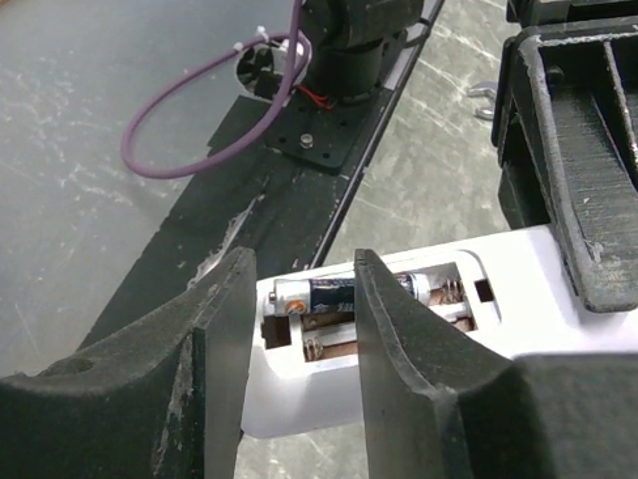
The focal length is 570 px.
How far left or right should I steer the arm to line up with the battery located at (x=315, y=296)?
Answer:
Right: 0.4 centimeters
